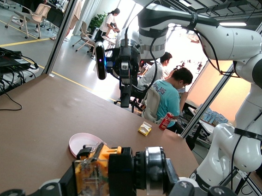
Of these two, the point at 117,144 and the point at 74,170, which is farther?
the point at 117,144

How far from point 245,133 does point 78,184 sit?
2.419ft

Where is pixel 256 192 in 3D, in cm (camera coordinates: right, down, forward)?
(106.6, 80.4, 147.7)

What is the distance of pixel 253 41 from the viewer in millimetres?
572

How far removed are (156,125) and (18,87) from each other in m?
1.00

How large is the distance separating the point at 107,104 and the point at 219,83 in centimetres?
96.6

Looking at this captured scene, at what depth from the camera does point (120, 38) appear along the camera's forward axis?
620 millimetres

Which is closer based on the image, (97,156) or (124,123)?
(97,156)

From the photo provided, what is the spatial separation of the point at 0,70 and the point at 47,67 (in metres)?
0.34

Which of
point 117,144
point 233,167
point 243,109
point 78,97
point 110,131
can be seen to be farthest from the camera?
point 78,97

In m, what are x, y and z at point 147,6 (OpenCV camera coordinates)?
(0.052, -0.285, 0.551)

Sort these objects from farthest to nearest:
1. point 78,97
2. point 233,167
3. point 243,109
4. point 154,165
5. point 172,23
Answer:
point 78,97, point 233,167, point 243,109, point 172,23, point 154,165

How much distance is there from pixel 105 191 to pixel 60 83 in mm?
1267

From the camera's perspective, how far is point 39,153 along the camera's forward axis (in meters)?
0.67

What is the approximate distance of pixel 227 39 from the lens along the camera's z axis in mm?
563

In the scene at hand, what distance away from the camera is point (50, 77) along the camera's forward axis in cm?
128.0

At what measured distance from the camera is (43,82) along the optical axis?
1.17 m

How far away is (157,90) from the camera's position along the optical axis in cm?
222.9

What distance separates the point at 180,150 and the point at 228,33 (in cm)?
92.6

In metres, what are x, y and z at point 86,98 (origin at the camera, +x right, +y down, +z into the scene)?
(-0.311, 0.005, 1.272)

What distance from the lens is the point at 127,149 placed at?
138 mm

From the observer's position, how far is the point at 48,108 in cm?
94.5

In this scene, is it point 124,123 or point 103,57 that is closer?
point 103,57
